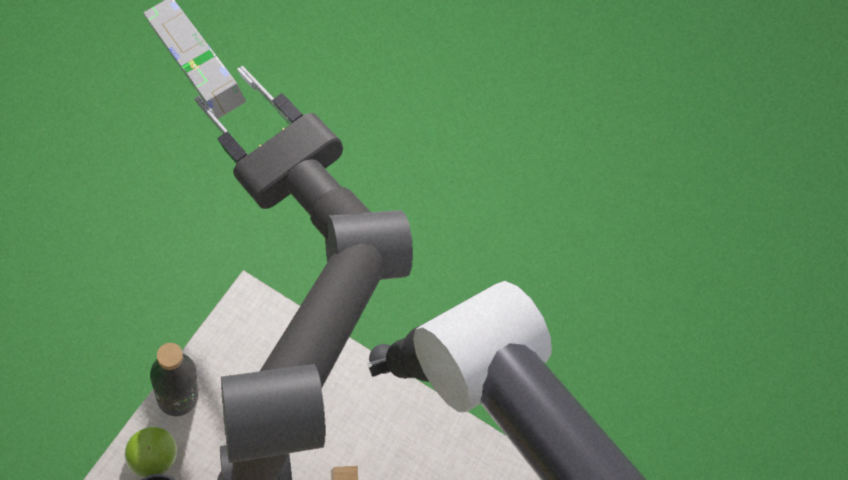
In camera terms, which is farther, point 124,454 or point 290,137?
point 124,454

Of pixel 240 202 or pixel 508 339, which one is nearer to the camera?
pixel 508 339

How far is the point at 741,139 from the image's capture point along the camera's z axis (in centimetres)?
287.8

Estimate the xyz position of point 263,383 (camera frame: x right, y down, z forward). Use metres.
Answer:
(-0.135, 0.121, 0.667)

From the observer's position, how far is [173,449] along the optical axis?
1111 mm

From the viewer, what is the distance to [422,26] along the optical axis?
8.992ft

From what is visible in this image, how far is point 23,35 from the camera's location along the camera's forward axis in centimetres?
236.7

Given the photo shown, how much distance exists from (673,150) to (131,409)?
194.6 centimetres

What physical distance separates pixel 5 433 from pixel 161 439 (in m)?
1.070

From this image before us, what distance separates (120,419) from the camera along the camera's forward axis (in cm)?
199.9

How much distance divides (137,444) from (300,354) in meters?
0.511

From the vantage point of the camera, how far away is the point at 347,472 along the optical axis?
116.5cm

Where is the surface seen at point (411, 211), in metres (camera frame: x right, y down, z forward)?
(-0.039, -0.088, 2.437)

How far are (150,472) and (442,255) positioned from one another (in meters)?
1.407

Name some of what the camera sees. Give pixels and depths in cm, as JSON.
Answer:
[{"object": "box", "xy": [195, 58], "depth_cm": 100.3}]

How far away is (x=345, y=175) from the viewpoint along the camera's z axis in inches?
95.79

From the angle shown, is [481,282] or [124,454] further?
[481,282]

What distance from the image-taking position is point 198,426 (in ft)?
3.860
